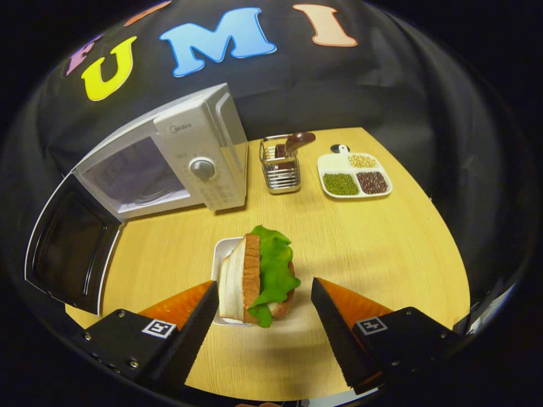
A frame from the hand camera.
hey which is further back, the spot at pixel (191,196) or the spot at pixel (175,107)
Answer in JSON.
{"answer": "spot at pixel (191,196)"}

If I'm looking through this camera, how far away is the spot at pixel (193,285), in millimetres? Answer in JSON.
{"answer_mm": 270}

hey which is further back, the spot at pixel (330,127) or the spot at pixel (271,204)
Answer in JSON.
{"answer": "spot at pixel (330,127)"}

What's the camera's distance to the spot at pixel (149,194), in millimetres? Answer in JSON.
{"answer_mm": 406}

